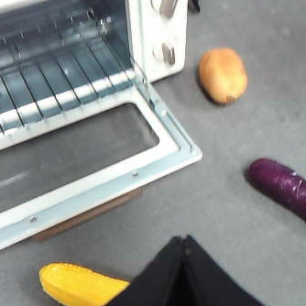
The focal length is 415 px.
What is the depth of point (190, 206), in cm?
52.0
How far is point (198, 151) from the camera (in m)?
0.513
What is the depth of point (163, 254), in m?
0.115
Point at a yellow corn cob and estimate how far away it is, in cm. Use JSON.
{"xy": [83, 287], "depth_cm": 41.8}
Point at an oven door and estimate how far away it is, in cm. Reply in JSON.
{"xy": [64, 166], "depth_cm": 54.8}
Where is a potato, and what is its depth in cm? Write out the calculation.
Location: (222, 74)
Edge pixels: (213, 49), (231, 102)
Apparent size = √((231 - 213)² + (102 - 49)²) = 56 px
True size ≈ 8.0 cm
Distance = focal length × true size / apparent size = 415 × 8.0 / 56 = 59.3 cm
